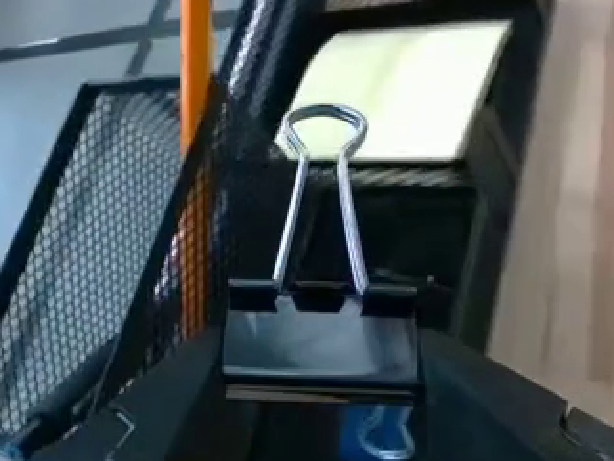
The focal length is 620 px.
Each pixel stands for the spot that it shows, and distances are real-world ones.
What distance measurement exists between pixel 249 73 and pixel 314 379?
20.8 cm

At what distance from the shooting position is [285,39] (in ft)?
0.935

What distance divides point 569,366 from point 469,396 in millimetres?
122

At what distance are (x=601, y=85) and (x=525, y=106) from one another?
0.083ft

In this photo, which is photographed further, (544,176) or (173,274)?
(544,176)

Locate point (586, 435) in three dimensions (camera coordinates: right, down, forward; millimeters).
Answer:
(31, 23, 69)

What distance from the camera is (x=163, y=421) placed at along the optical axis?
69mm

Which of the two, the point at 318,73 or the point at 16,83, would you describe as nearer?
the point at 318,73

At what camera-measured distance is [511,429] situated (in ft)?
0.228

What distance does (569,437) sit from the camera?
0.070m

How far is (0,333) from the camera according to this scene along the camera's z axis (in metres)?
0.201

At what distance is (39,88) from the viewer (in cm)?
210.7

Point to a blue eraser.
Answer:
(377, 437)

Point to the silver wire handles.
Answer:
(314, 192)

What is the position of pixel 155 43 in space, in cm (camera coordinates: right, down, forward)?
(-45.9, -56.7, 187.5)

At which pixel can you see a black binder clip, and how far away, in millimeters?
[320,345], 100 millimeters

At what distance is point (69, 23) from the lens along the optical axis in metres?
2.186

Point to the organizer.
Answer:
[90,268]

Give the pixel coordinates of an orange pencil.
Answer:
(192, 20)

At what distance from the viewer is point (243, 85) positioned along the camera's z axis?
278 millimetres

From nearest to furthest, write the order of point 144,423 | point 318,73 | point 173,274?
point 144,423, point 173,274, point 318,73

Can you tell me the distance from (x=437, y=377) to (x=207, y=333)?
0.037 m
